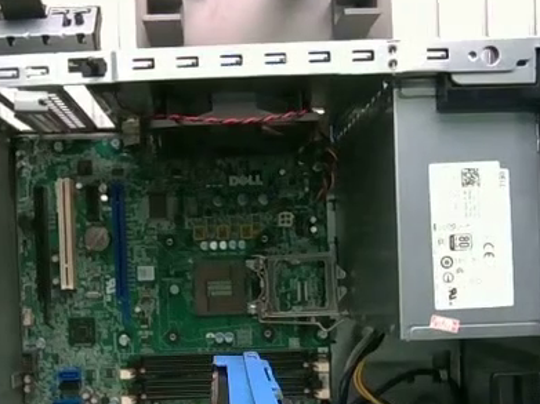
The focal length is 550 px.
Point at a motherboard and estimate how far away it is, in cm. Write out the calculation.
Location: (171, 257)
Edge pixels: (21, 288), (336, 288)
Span in the image = 336 - 21 = 315 px
Actual span: about 24.4 cm
Distance = focal length * actual span / span in the image = 550 * 24.4 / 315 = 42.6 cm
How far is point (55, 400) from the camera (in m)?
0.430
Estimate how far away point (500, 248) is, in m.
0.289
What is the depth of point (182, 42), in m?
0.435
